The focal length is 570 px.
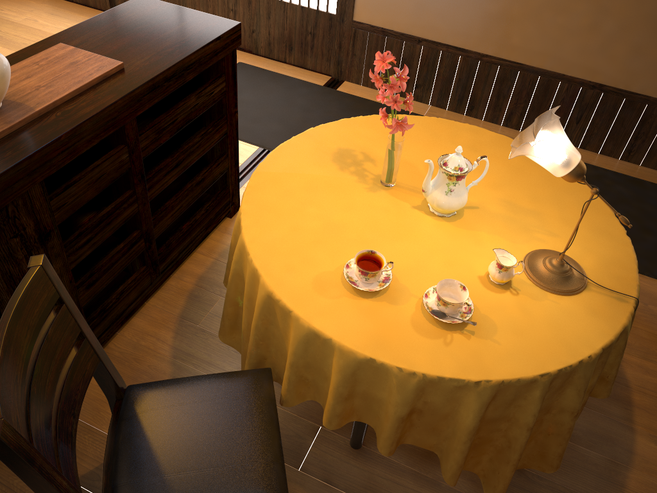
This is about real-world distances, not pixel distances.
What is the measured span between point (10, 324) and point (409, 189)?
1.31 meters

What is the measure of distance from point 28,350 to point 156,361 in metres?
1.05

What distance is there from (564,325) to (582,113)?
2.35 m

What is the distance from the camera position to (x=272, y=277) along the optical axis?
1.64 meters

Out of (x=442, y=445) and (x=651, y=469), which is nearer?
(x=442, y=445)

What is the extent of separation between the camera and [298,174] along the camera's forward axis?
202 centimetres

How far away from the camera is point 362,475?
76.1 inches

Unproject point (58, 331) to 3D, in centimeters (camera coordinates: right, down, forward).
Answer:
(-62, 23, 131)

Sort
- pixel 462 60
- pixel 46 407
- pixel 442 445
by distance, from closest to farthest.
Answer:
pixel 46 407, pixel 442 445, pixel 462 60

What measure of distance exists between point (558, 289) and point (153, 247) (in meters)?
1.50

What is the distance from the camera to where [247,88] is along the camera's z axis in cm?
387

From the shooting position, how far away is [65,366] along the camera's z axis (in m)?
1.36

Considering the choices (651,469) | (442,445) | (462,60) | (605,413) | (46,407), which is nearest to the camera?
(46,407)

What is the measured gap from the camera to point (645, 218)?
10.3 feet

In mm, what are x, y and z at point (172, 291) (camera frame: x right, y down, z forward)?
(-677, 266, 2473)

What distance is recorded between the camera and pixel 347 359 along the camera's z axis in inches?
58.3

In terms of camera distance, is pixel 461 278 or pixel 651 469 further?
pixel 651 469

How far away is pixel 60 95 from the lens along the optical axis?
1.71 m

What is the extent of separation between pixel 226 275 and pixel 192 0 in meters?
2.98

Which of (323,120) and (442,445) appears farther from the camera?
(323,120)

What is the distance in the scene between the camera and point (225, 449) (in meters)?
1.46

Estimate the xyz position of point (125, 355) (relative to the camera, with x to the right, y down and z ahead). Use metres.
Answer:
(-0.79, 0.49, 2.21)

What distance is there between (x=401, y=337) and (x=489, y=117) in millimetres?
2650
